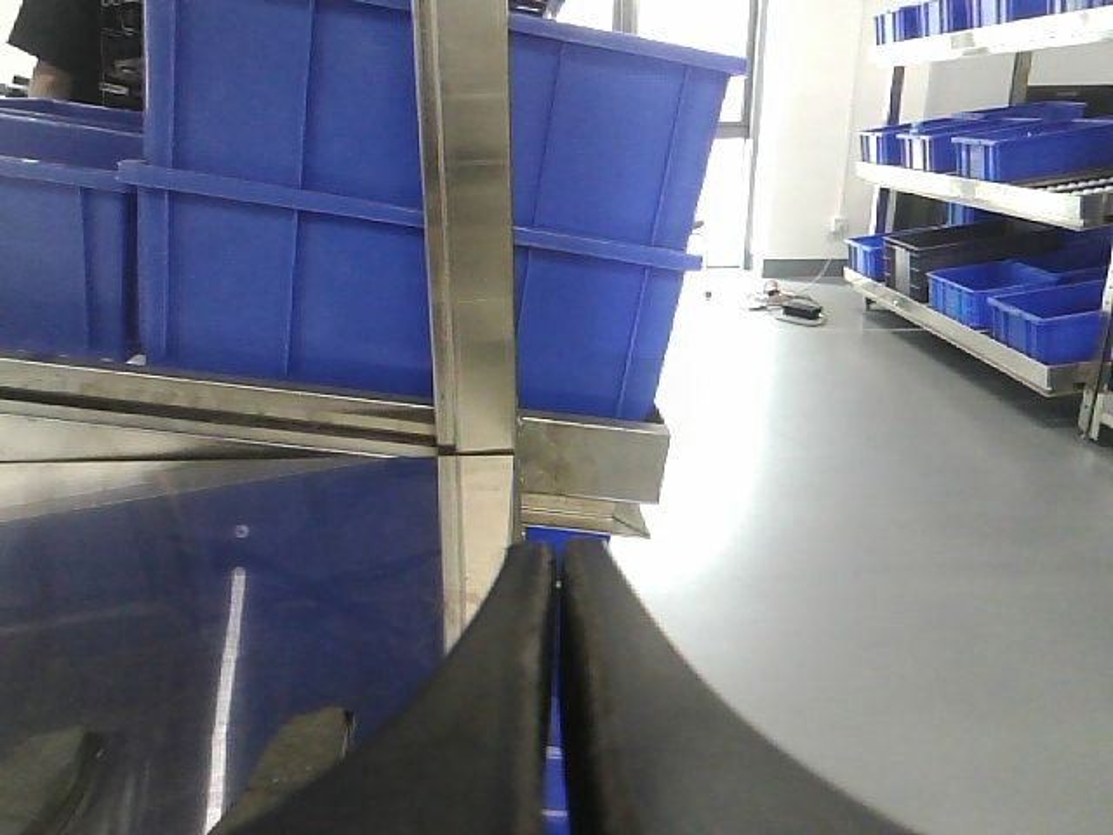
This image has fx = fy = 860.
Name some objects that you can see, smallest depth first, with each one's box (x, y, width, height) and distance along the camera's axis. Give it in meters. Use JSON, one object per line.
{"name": "metal shelving rack", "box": [0, 0, 670, 645], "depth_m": 0.638}
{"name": "blue plastic bin", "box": [146, 0, 600, 249], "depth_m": 0.697}
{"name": "blue plastic bin", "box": [122, 164, 577, 255], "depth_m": 0.716}
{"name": "blue plastic bin", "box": [0, 113, 141, 247], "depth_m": 0.730}
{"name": "blue plastic bin", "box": [990, 282, 116, 83], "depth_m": 3.089}

